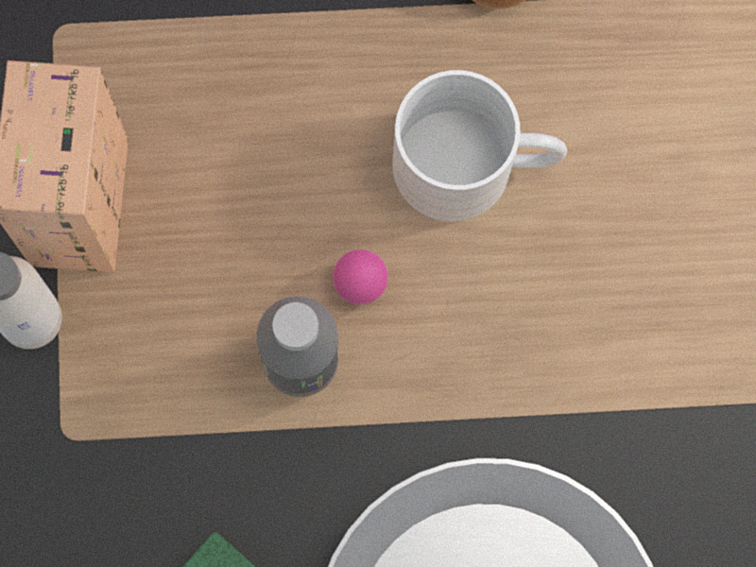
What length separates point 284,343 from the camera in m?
1.22

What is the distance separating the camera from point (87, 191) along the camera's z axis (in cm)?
120.3

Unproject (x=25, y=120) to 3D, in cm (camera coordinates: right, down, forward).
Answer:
(-23.0, -10.6, 120.9)

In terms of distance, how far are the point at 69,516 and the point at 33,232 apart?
20.8 centimetres

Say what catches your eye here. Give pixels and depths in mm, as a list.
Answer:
- bottle (298,346): 1217 mm
- mug (461,146): 1373 mm

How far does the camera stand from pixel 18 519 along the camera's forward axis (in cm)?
131.1

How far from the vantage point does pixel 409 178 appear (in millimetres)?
1307

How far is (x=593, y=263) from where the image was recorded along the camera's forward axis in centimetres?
135.8

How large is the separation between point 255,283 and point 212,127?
0.12m

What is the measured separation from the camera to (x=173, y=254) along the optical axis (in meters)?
1.35

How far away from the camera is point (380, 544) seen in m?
1.30

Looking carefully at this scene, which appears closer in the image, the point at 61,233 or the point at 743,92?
the point at 61,233

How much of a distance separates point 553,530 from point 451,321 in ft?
0.55

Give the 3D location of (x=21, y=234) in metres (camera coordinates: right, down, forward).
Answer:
(-0.242, -0.033, 1.259)

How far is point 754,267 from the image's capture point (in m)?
1.36

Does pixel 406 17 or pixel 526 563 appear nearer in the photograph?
pixel 526 563

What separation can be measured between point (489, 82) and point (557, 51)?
117 mm
